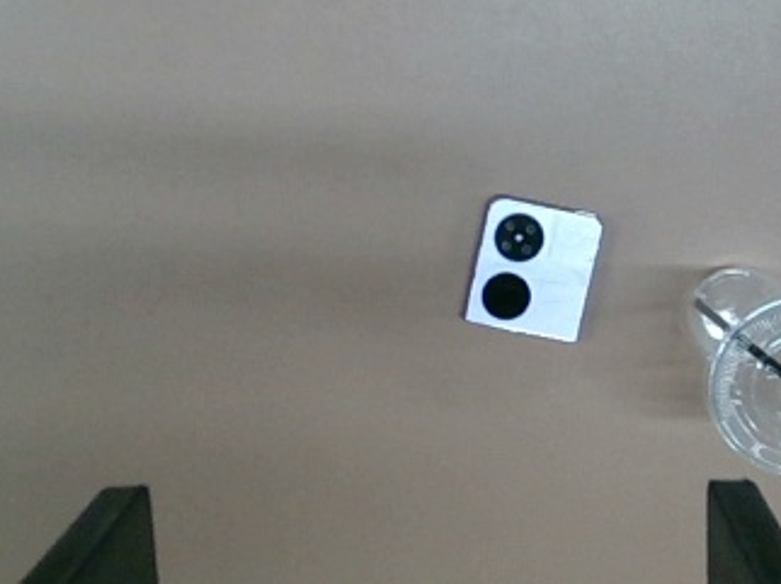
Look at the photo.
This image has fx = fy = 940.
Jaw opening for the phone? Answer in millimetres. A rough figure will do. Leave out the unit. -> 75
How far is the phone from me, looking through this camera? Answer in millimetres. A rough figure will do. Leave out the unit. -> 606
